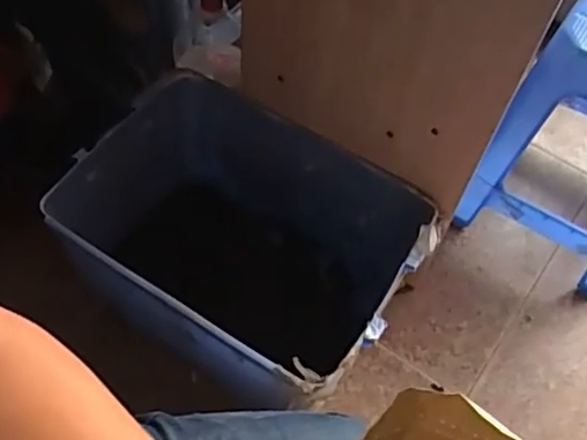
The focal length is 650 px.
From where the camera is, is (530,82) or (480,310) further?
(480,310)

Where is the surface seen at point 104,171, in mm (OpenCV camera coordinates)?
(-317, -81, 1084)

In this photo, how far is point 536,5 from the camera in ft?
2.27

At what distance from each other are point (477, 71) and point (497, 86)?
0.03 m

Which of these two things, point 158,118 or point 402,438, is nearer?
point 402,438

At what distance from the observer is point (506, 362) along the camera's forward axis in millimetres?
1165

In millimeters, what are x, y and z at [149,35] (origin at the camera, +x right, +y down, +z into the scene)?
(-329, -422, 1483)

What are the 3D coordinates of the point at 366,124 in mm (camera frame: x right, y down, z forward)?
(111, -145, 989)

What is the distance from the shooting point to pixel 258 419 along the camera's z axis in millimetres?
569

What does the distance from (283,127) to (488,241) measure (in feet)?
1.71

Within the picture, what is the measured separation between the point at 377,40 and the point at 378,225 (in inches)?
13.43

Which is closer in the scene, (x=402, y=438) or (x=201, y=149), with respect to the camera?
(x=402, y=438)

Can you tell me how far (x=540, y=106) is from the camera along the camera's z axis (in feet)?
3.48

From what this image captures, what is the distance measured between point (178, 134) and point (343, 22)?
389 mm

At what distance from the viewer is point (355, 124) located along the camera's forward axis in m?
1.01

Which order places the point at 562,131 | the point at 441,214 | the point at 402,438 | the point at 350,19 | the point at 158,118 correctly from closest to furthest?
the point at 402,438 → the point at 350,19 → the point at 441,214 → the point at 158,118 → the point at 562,131

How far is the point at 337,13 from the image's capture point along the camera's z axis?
91.2 cm

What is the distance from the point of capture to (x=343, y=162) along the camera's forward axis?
1.07 meters

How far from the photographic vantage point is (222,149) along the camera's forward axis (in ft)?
3.85

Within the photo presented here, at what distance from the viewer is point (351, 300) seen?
120.4 cm

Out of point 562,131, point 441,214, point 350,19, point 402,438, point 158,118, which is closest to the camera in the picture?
point 402,438

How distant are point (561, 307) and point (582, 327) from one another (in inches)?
2.10

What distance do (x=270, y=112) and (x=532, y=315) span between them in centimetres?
61.2
